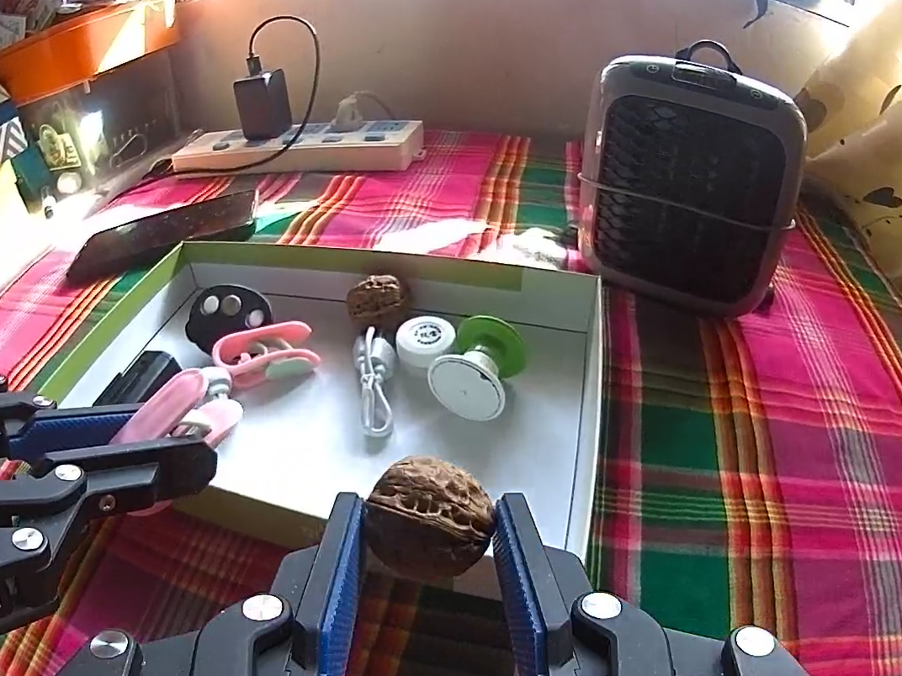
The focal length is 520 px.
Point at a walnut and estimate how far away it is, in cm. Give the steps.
Pixel: (426, 514)
Edges: (371, 492), (484, 548)
Size in pixels = √((484 - 371)² + (548 - 492)²) = 126 px
Actual size ≈ 2.9 cm
Distance = focal length · actual size / size in pixels = 520 · 2.9 / 126 = 12.0 cm
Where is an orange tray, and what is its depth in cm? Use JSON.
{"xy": [103, 39], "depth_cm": 39.9}
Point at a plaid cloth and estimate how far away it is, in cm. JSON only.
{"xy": [795, 468], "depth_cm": 19.1}
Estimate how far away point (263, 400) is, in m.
0.236
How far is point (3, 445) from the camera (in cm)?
12.0
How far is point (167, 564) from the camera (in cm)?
17.7
